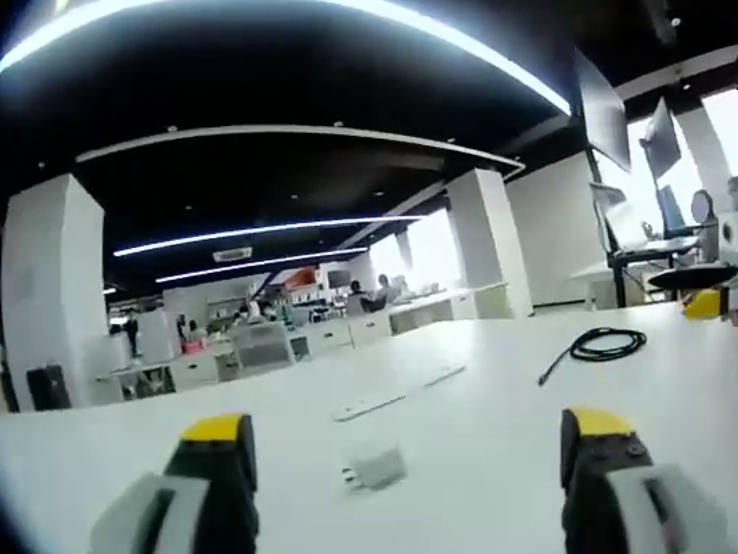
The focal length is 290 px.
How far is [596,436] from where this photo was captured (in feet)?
0.206

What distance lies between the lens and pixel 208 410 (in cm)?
59.4

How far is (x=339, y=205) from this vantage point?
517.7 cm

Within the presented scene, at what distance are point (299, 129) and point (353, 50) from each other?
0.965 metres

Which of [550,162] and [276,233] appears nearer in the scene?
[550,162]

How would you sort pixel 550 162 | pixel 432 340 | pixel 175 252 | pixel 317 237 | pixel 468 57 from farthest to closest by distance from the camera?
pixel 317 237
pixel 175 252
pixel 550 162
pixel 468 57
pixel 432 340

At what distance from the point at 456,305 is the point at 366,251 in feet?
11.720

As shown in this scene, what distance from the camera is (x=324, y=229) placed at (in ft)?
19.565

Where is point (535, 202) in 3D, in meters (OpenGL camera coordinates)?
(3.099, 1.429, -4.744)

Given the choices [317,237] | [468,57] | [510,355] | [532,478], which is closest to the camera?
[532,478]

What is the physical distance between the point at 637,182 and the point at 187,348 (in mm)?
6095

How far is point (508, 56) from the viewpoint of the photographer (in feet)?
5.545

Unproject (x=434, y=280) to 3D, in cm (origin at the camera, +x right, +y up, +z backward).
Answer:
(137.0, -7.1, -606.6)

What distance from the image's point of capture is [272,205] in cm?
443.2

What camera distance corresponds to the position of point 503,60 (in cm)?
173.9

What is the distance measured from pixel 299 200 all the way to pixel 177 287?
383.2 cm

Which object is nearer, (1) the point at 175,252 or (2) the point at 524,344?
(2) the point at 524,344

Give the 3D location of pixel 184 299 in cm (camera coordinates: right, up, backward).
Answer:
(-424.7, -49.4, -571.3)

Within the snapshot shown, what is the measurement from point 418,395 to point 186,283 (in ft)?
22.305

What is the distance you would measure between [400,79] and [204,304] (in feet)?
19.327

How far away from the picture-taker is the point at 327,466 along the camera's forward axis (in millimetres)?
304

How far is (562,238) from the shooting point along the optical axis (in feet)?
14.166

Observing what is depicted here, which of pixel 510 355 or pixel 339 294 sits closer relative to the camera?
pixel 510 355
